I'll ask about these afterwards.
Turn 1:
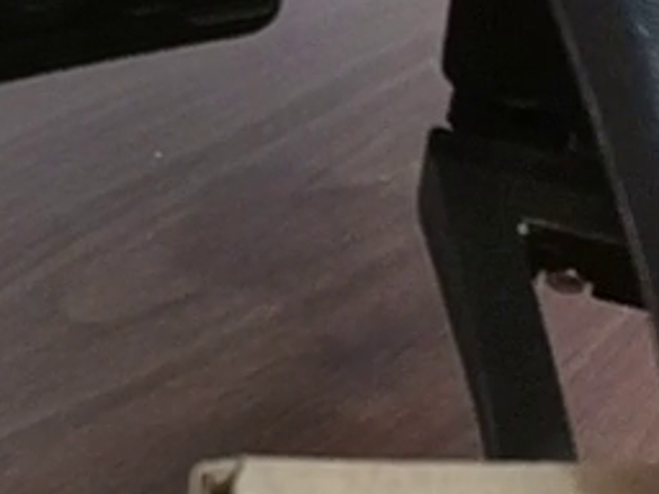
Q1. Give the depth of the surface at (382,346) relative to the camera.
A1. around 21.8 centimeters

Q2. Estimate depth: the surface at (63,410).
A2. around 18.9 centimeters

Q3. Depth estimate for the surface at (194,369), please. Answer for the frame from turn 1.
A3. around 20.4 centimeters

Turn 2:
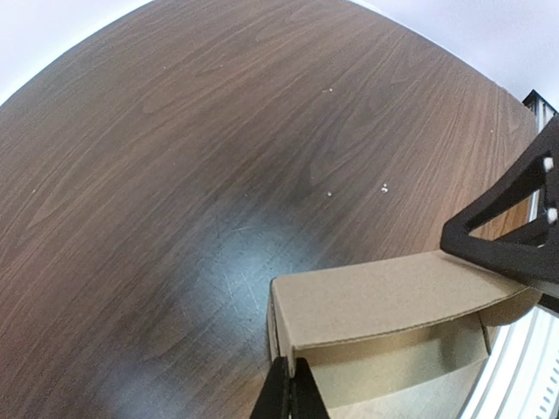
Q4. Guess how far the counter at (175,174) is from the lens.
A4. around 25.7 centimeters

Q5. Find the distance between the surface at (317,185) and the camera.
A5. around 26.8 centimeters

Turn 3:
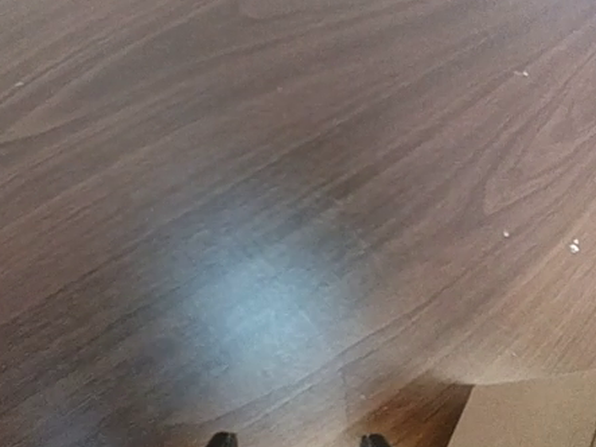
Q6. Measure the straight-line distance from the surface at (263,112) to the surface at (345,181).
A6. around 6.2 centimeters

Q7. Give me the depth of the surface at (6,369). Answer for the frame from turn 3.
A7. around 17.6 centimeters

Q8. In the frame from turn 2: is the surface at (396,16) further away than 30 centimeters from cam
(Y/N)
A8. Y

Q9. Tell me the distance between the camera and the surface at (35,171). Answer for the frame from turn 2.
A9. around 24.1 centimeters

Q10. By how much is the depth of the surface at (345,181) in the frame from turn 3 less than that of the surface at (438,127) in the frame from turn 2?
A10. 7.9 centimeters

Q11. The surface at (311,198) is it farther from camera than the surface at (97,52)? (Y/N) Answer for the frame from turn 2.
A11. N

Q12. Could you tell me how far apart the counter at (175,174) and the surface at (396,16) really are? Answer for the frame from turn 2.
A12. around 51.7 centimeters

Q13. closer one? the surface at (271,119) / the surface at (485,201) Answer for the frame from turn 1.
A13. the surface at (485,201)

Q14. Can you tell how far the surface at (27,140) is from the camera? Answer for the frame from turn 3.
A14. around 22.2 centimeters

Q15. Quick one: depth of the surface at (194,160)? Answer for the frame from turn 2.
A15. around 26.6 centimeters

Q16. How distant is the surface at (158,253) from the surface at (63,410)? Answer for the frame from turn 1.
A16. around 6.3 centimeters

